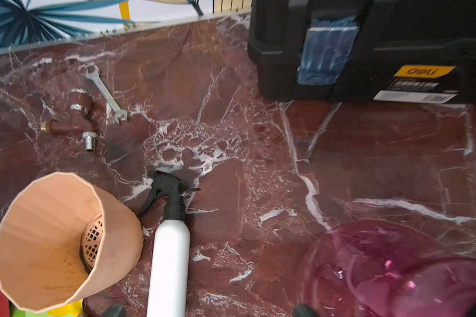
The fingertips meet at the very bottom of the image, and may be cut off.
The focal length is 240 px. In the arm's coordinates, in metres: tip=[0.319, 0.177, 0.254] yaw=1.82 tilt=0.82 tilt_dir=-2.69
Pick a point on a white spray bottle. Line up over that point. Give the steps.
White spray bottle: at (169, 255)
Where the gripper would land: (245, 285)
Offset right in the image ≈ -0.093 m
Offset up in the image ≈ 0.033 m
Image right, in the arm's axes = (cos(yaw), sin(yaw)) = (cos(1.82), sin(1.82)) = (-0.247, 0.969)
Image up, in the arm's axes = (-sin(yaw), cos(yaw)) = (-0.969, -0.247)
Move = offset right * image right + offset up * image up = -0.093 * (-0.247, 0.969) + 0.033 * (-0.969, -0.247) = (-0.009, -0.098) m
Goal = tip + move = (0.319, 0.177) + (-0.009, -0.098) = (0.310, 0.079) m
Length of the move = sqrt((-0.009)^2 + (-0.098)^2) = 0.098 m
Lined up already (within 0.02 m)? 0.098 >= 0.02, so no
